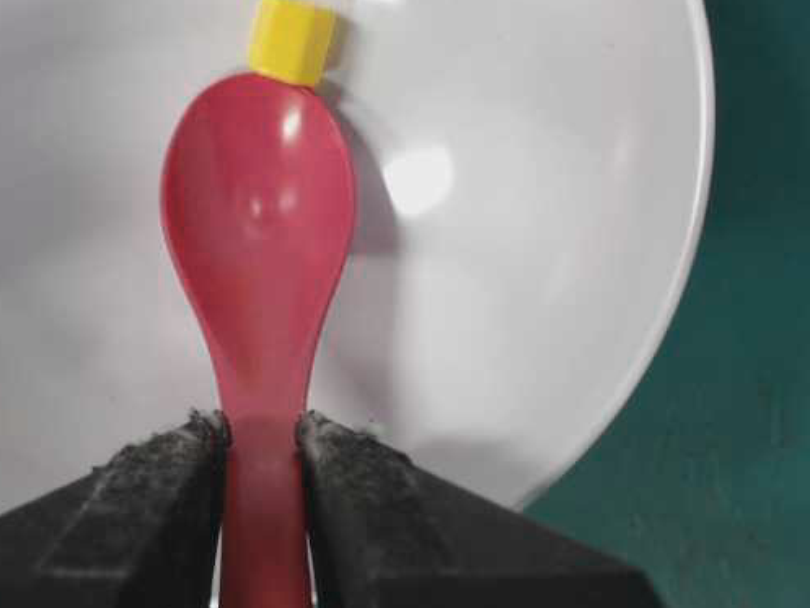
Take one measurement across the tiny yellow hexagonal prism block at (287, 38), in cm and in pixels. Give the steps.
Actual span ≈ 1.6 cm
Endpoints: (251, 29), (331, 50)
Span in pixels = √((331 - 251)² + (50 - 29)²) = 83 px
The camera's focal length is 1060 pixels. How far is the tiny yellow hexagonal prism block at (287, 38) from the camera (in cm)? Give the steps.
Depth = focal length · actual span / span in pixels = 1060 · 1.6 / 83 = 20.4 cm
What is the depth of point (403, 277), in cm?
21.6
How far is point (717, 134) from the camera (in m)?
0.229
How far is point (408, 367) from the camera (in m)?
0.208
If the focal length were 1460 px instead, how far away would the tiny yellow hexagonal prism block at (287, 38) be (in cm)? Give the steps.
Depth = focal length · actual span / span in pixels = 1460 · 1.6 / 83 = 28.1 cm
